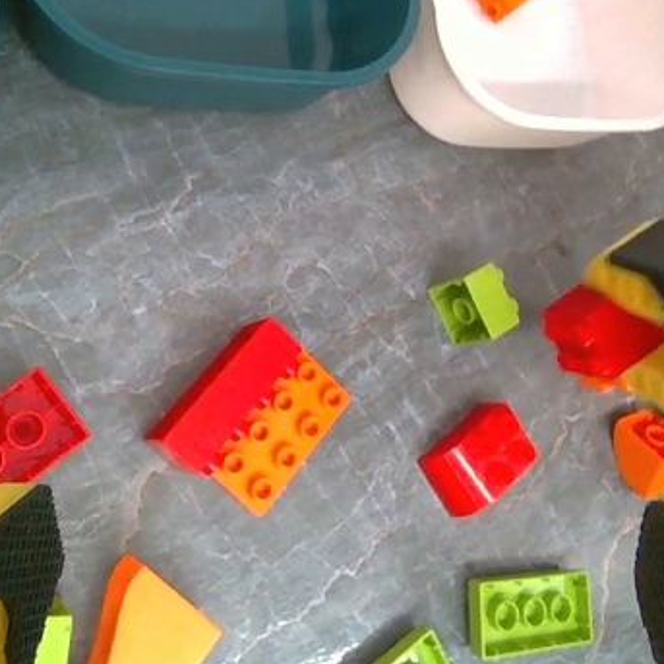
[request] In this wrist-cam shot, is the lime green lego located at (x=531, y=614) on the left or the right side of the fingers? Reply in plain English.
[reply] To reach the lime green lego located at (x=531, y=614), the hand has to go right.
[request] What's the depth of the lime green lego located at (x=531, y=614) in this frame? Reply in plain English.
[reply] The camera's distance to the lime green lego located at (x=531, y=614) comes out to 13.8in.
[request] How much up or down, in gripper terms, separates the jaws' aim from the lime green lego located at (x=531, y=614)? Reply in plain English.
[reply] The up/down offset of the lime green lego located at (x=531, y=614) from the tool axis, in the gripper's frame, is 9.3in down.
